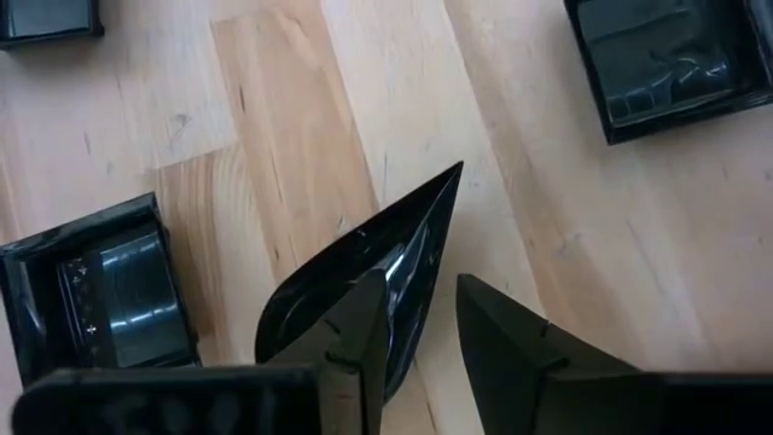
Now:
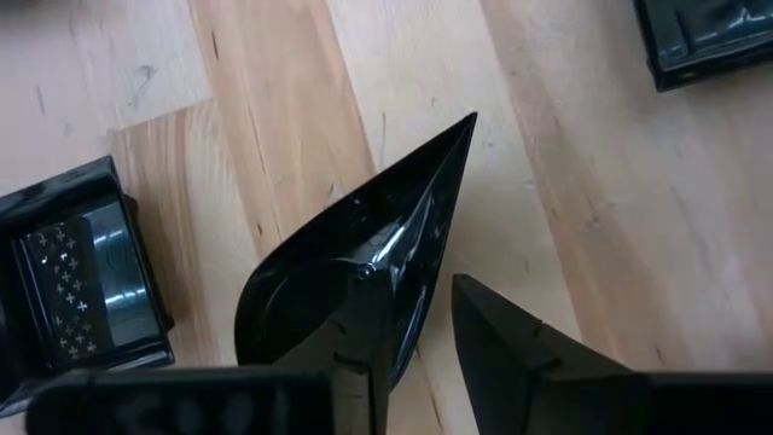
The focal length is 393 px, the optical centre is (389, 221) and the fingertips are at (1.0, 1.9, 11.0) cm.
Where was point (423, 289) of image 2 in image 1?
[419, 308]
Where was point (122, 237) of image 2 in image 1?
[155, 260]
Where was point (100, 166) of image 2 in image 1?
[144, 200]
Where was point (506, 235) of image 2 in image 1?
[490, 261]
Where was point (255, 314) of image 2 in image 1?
[274, 331]
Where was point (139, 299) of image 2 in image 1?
[168, 316]
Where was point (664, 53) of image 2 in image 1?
[614, 113]
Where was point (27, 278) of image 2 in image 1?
[66, 297]
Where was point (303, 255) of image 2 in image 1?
[318, 278]
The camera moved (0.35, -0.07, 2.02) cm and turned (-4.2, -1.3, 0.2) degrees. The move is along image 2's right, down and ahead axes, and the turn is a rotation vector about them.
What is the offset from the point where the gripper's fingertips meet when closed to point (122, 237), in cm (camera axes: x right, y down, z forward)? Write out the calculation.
In image 1: (155, 260)
Lens distortion: small
With the camera's turn undone = (155, 260) rotated by (4.2, 1.3, -0.2) degrees = (168, 232)
Disparity in x = 168 - 122 = 46 px
Pixels from centre = 168 - 389 = -221 px
Depth = (focal length * move right - pixels from centre * move ahead) / disparity = (393 * 0.35 - (-221) * 2.02) / 46 = (137.55 - (-446.42)) / 46 = 583.97 / 46 = 12.7 cm
Right of the camera ~ -8.8 cm
Down from the camera ~ 0.5 cm
Offset = (right, down, depth) - fingertips = (-8.8, 0.5, 12.7) - (1.0, 1.9, 11.0) = (-9.8, -1.4, 1.7) cm
Is that point where the fingertips would close? no
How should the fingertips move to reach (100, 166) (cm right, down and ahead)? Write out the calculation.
In image 1: (144, 200)
Lens distortion: small
With the camera's turn undone = (144, 200) rotated by (4.2, 1.3, -0.2) degrees = (155, 172)
Disparity in x = 155 - 100 = 55 px
Pixels from centre = 155 - 389 = -234 px
Depth = (focal length * move right - pixels from centre * move ahead) / disparity = (393 * 0.35 - (-234) * 2.02) / 55 = (137.55 - (-472.68)) / 55 = 610.23 / 55 = 11.1 cm
Right of the camera = (x - centre x) * depth / focal length = (100 - 389) * 11.1 / 393 = -8.2 cm
Down from the camera = (y - centre y) * depth / focal length = (166 - 221) * 11.1 / 393 = -1.6 cm
Offset = (right, down, depth) - fingertips = (-8.2, -1.6, 11.1) - (1.0, 1.9, 11.0) = (-9.2, -3.5, 0.1) cm
Is that point where the fingertips would close? no
